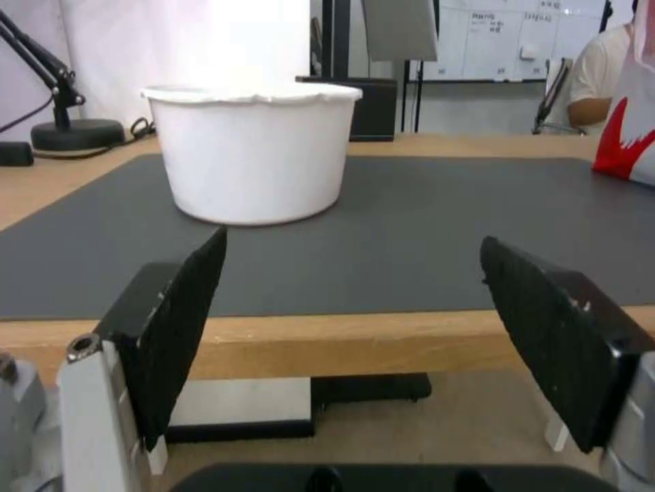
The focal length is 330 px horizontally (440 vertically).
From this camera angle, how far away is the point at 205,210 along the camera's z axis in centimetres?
31.8

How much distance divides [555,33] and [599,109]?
1379mm

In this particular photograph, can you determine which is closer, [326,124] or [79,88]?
[326,124]

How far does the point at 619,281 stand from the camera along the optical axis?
0.855 feet

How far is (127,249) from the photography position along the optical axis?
0.280m

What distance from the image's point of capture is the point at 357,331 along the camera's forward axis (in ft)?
0.706

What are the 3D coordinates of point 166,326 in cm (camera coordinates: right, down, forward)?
(-4.2, 1.6, 8.7)

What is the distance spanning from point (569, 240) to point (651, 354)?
298 millimetres

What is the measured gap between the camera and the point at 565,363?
0.086 metres

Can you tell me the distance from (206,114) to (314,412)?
1.060 meters

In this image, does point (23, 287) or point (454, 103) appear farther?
point (454, 103)

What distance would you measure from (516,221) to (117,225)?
1.339ft

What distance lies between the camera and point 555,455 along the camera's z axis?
1.113 m

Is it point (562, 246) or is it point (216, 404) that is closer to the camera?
point (562, 246)

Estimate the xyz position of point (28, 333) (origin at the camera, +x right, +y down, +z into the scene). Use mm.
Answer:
(-183, 41, 201)

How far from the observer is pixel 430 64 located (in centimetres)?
270.9

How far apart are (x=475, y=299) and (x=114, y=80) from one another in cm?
85.9

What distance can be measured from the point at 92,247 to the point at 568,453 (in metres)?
1.418

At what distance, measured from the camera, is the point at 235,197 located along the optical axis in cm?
30.8

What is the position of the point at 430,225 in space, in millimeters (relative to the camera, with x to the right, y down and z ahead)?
(108, -15, 343)

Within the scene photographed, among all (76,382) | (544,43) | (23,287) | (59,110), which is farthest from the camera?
(544,43)

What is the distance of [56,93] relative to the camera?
0.602 m

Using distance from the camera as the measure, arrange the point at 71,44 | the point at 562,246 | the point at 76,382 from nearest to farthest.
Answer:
the point at 76,382, the point at 562,246, the point at 71,44
